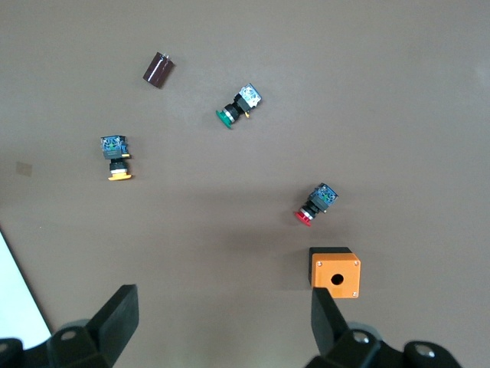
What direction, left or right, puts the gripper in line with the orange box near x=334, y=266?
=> right
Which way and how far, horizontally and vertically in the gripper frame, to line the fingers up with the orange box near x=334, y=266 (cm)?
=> right by 16 centimeters, down by 12 centimeters
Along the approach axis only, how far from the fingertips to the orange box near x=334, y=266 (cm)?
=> 33 centimeters
